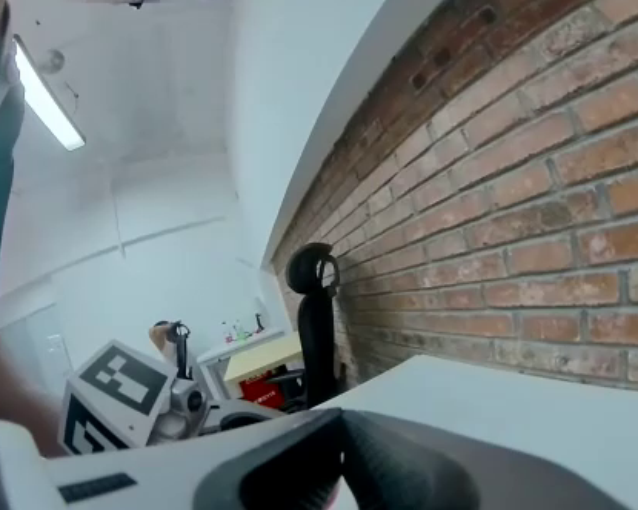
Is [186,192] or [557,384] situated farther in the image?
[186,192]

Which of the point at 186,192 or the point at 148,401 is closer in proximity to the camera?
the point at 148,401

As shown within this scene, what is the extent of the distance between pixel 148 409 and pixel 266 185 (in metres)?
1.16

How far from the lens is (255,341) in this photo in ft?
5.79

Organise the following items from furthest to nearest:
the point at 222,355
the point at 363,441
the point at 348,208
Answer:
the point at 222,355 > the point at 348,208 > the point at 363,441

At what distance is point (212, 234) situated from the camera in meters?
2.36

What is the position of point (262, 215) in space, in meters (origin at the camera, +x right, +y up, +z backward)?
(-0.352, 0.245, -1.463)

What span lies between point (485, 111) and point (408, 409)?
1.758 feet

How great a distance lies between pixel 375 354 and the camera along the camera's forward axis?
2.551 ft

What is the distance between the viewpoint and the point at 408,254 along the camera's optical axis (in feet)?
1.80

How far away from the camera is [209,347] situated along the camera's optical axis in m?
2.03

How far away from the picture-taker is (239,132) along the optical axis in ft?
5.50

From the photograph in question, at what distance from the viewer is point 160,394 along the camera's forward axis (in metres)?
0.13

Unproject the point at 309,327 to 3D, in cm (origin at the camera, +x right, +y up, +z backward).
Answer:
(-3.0, -20.6, -64.2)

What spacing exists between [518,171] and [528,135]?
55 mm

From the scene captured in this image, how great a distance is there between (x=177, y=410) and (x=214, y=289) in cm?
228.1

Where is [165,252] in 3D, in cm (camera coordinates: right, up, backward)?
(-152.6, 6.7, -217.8)

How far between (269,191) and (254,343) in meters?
1.20

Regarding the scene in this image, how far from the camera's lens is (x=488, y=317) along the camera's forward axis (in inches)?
14.03

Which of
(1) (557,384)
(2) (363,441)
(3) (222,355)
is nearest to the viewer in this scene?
(2) (363,441)

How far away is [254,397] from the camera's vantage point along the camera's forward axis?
1600mm

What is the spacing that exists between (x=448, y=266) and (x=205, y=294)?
2.25 m
